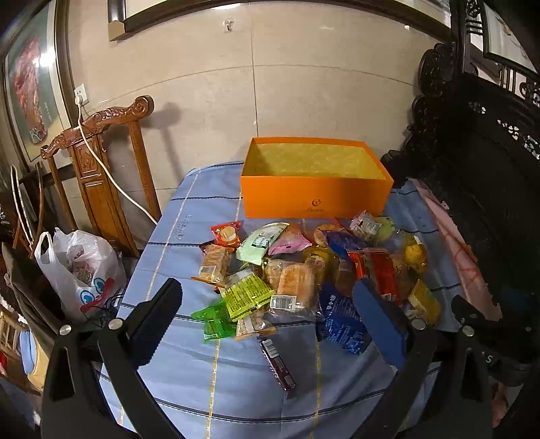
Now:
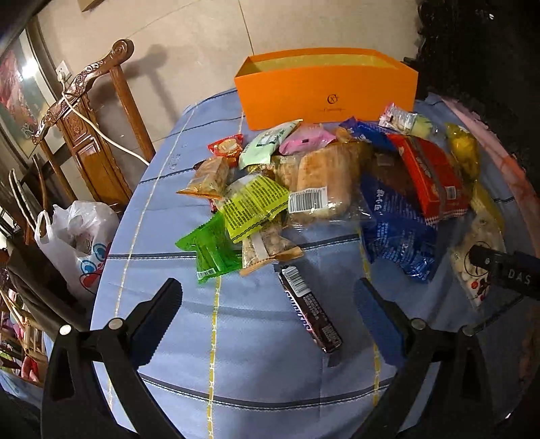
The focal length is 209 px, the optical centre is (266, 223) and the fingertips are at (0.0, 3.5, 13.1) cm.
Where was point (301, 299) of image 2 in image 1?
[272, 359]
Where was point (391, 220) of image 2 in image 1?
[336, 317]
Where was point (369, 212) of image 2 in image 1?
[321, 313]
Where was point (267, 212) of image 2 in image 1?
[256, 303]
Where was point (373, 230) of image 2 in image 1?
[323, 322]
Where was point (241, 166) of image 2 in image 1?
[238, 257]
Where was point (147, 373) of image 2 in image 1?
[161, 397]
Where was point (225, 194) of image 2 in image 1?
[227, 283]
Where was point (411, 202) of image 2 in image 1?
[353, 304]
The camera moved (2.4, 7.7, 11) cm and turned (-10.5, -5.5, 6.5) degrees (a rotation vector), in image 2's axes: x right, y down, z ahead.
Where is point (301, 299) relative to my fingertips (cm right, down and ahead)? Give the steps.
Same point in image 1: (272, 359)
Lens distortion: too large to triangulate
Depth: about 17.6 cm
Right of the camera: about 3.1 cm
Down from the camera: about 6.8 cm
From the fingertips = (right, down, depth) - fingertips = (3.1, 6.8, 17.6) - (0.0, 3.5, 13.1) = (3.1, 3.3, 4.5) cm
If I closed now, would that point be between the fingertips? no
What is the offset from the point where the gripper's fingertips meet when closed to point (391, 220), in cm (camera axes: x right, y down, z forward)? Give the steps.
Same point in image 1: (336, 317)
Lens distortion: too large to triangulate
Depth: about 17.0 cm
Right of the camera: about 11.7 cm
Down from the camera: about -0.3 cm
From the fingertips = (right, down, depth) - fingertips = (11.7, -0.3, 17.0) - (0.0, 3.5, 13.1) = (11.7, -3.8, 3.9) cm
If I closed now, would that point be between the fingertips? no
